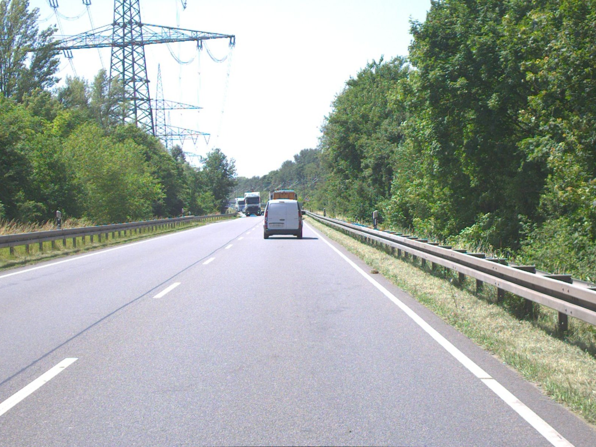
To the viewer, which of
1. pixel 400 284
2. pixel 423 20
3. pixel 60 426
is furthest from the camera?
pixel 423 20

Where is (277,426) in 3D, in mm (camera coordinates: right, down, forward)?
(-138, 1358, 8596)

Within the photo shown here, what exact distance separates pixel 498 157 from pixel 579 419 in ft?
114

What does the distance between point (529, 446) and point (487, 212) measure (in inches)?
1683

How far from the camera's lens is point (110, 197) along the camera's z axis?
2922 inches

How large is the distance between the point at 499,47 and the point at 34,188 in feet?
97.1

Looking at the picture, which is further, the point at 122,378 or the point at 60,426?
the point at 122,378

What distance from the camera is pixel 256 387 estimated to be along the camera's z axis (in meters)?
10.6

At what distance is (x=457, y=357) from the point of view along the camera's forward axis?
1250cm

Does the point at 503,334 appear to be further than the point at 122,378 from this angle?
Yes

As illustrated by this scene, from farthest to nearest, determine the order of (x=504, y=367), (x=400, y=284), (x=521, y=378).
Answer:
(x=400, y=284)
(x=504, y=367)
(x=521, y=378)

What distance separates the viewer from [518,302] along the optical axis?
1605 centimetres

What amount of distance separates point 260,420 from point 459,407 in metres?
1.60

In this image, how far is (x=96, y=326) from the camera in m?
15.5

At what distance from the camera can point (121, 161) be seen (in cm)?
7594

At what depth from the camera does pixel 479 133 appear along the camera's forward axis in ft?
151

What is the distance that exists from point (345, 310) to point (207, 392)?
7.75 m

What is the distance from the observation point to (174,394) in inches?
398

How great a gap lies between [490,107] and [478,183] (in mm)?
10714

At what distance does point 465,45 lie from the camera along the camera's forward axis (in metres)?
41.5

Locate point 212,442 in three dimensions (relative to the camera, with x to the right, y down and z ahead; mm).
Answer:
(-541, 1377, 8070)

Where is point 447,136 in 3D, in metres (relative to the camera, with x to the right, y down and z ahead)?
(5.08, -2.91, 43.29)

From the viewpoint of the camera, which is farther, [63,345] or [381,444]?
[63,345]
